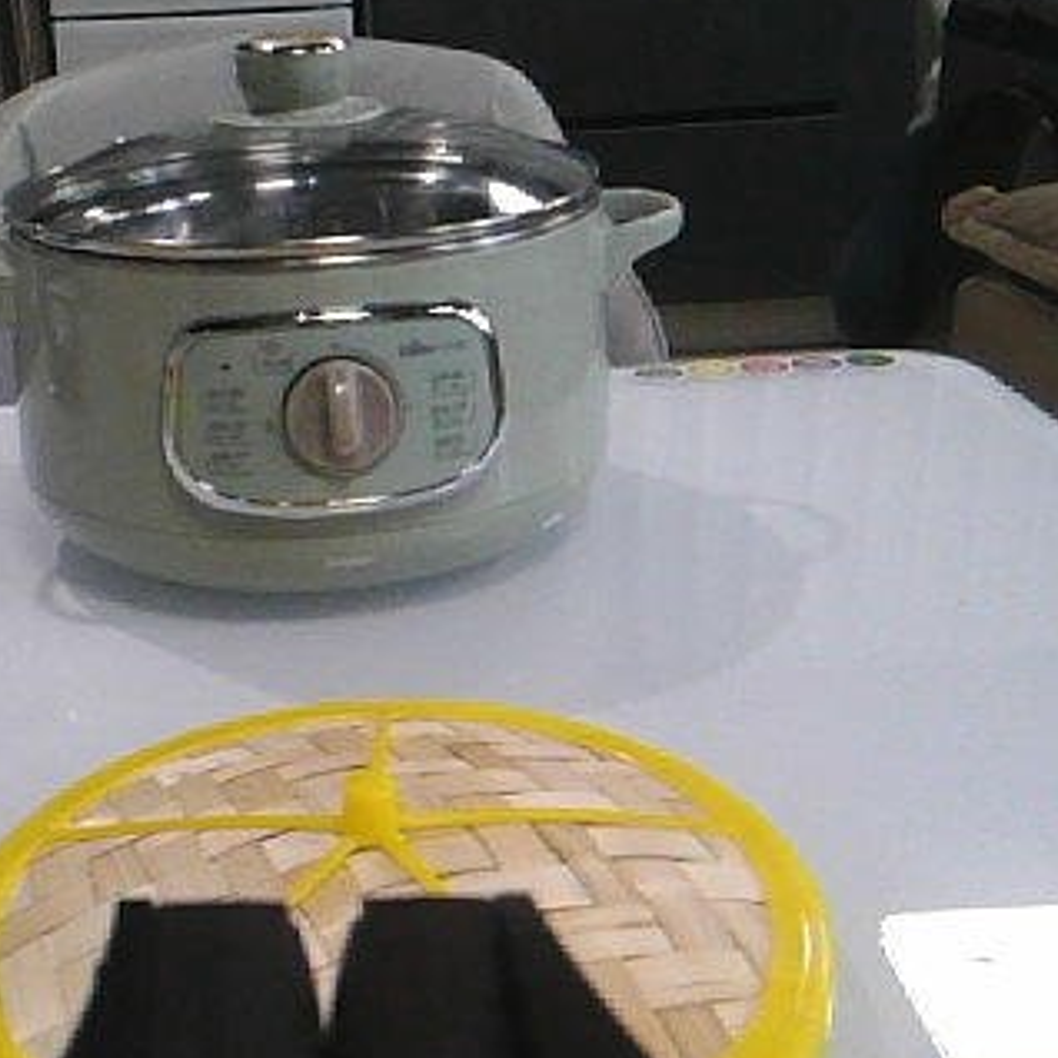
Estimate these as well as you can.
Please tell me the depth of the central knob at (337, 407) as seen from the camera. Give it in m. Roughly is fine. About 0.56 m
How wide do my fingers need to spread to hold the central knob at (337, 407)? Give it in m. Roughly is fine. About 0.04 m
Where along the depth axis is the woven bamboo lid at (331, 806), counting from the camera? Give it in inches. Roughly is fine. About 17 in
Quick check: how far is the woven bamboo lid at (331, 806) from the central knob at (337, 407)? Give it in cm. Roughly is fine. About 18 cm
